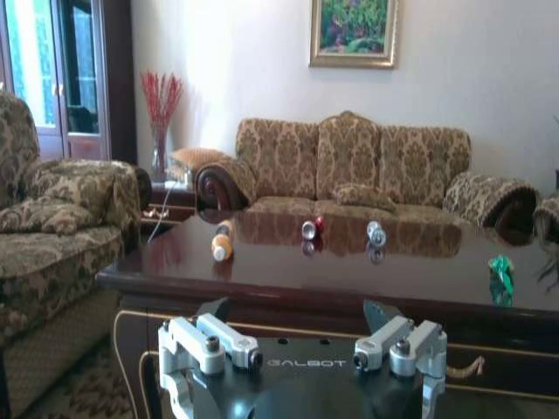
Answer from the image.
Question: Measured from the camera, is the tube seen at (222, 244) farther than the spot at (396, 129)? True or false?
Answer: False

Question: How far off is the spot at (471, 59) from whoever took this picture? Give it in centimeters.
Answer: 256.0 cm

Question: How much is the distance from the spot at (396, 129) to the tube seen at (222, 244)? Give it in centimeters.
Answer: 210.0 cm

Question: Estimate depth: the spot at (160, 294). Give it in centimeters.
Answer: 78.7 cm

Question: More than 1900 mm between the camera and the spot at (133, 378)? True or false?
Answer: False

